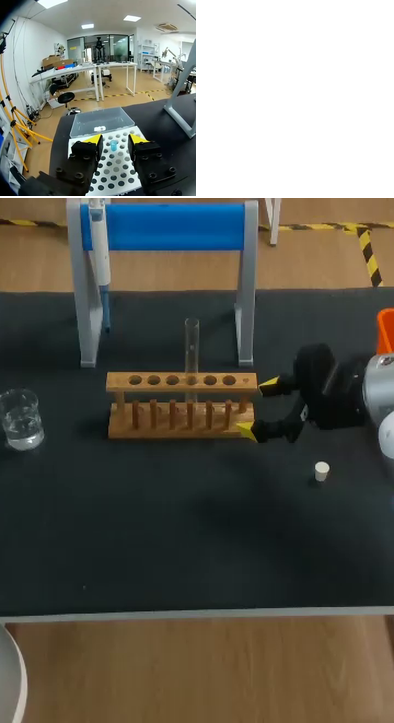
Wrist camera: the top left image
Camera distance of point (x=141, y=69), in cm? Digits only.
381.5

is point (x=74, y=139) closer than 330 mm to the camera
Yes.

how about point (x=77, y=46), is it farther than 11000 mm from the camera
No.

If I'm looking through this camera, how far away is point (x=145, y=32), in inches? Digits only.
122.7

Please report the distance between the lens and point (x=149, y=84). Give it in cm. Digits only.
234.9

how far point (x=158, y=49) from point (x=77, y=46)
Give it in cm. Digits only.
484.9

